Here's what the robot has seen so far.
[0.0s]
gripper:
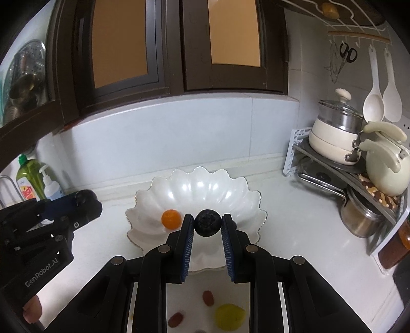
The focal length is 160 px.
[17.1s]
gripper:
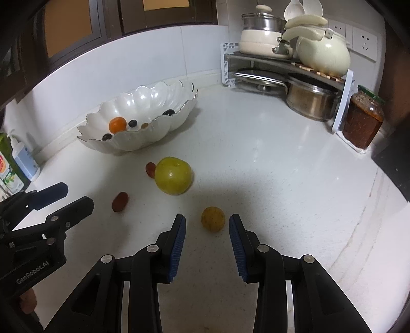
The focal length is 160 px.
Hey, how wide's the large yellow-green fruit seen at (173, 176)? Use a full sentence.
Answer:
The physical width of the large yellow-green fruit seen at (173, 176) comes out to 5.0 centimetres.
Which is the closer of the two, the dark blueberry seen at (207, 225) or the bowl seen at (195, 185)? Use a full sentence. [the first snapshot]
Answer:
Measured from the camera, the closer of the dark blueberry seen at (207, 225) and the bowl seen at (195, 185) is the dark blueberry.
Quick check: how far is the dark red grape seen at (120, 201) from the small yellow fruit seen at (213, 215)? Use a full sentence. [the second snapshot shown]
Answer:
A string stretched from the dark red grape seen at (120, 201) to the small yellow fruit seen at (213, 215) would measure 12.9 centimetres.
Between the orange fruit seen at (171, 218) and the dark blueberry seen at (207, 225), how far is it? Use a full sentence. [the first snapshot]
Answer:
The distance of the dark blueberry seen at (207, 225) from the orange fruit seen at (171, 218) is about 22.5 centimetres.
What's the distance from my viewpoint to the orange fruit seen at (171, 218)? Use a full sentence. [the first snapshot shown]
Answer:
Seen from the camera, the orange fruit seen at (171, 218) lies at a depth of 32.1 centimetres.
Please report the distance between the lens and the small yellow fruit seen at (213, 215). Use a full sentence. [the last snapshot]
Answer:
The camera sees the small yellow fruit seen at (213, 215) at a depth of 16.1 centimetres.
